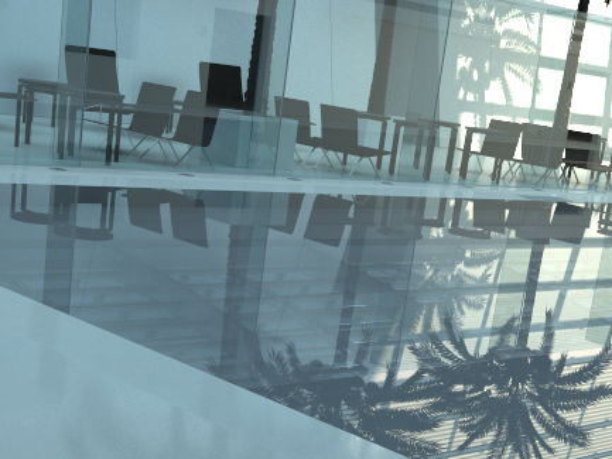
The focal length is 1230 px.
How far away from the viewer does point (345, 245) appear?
1081 centimetres

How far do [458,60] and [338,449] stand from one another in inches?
518

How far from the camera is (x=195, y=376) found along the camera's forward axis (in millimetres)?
5788

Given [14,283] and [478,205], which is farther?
[478,205]

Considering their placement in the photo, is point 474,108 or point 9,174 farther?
point 474,108

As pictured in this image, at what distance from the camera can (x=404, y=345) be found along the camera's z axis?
709cm

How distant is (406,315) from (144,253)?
2125mm

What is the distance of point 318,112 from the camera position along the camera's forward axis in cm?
1590

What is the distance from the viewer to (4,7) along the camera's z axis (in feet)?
41.7

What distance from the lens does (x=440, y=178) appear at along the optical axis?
17760mm

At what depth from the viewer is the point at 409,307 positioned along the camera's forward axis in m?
8.30

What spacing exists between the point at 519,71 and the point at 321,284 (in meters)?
10.6

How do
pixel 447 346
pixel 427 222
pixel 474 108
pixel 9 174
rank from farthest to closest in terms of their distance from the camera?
1. pixel 474 108
2. pixel 427 222
3. pixel 9 174
4. pixel 447 346

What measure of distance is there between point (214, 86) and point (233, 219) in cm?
357

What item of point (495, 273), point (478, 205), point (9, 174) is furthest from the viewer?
point (478, 205)

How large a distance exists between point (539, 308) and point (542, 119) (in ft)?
34.8

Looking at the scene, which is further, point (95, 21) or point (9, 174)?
point (95, 21)

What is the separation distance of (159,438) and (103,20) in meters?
9.46

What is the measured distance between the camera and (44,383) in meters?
5.21

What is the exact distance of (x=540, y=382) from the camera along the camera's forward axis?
662cm

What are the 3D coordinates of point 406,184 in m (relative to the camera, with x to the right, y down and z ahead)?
(1.36, -0.59, 16.98)

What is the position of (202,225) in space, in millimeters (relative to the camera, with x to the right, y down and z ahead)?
(-892, -22, 10846)

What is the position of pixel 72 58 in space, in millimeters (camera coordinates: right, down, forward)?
(-2422, -1737, 13335)
